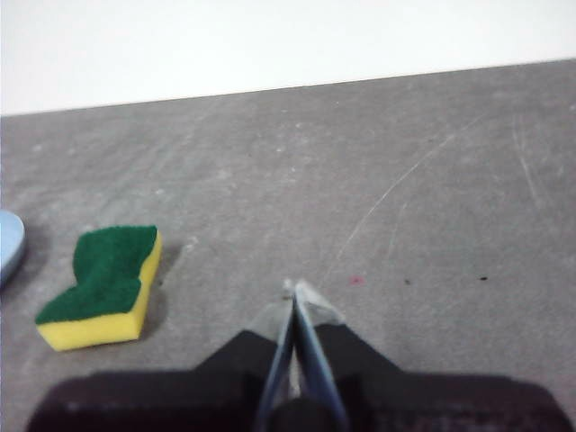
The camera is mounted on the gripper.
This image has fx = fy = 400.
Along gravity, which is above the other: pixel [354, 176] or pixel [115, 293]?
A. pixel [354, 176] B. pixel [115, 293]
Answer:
B.
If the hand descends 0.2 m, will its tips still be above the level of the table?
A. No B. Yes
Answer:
A.
